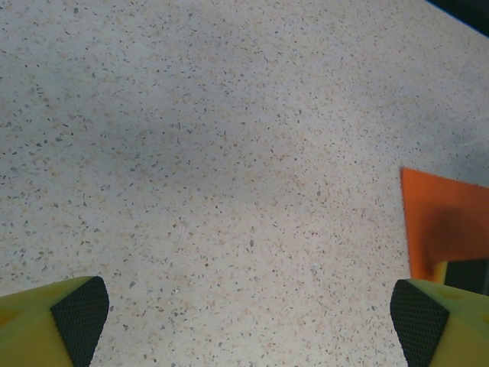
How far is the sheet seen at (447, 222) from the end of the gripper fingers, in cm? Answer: approx. 34.8 cm
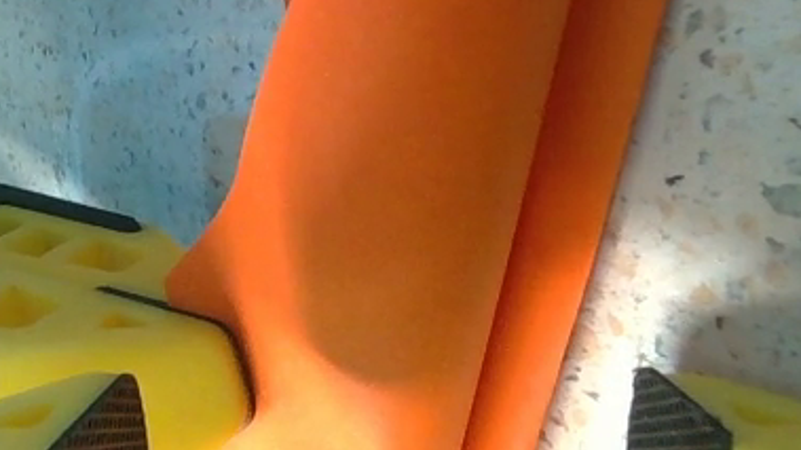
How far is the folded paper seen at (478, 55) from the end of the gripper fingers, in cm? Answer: approx. 4.2 cm
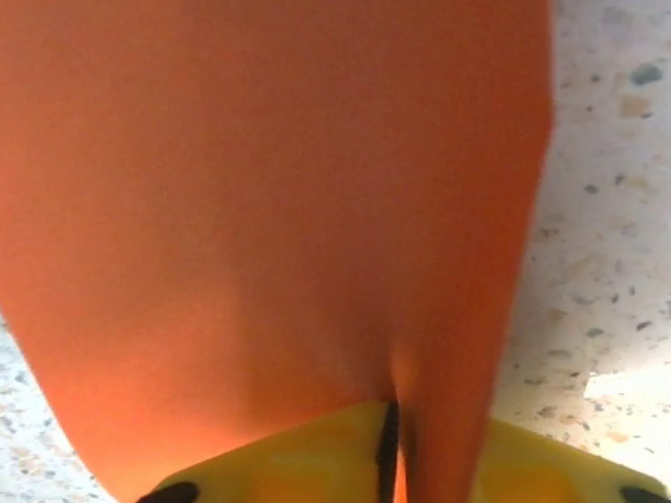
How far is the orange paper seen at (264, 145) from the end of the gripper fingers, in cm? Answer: approx. 5.4 cm
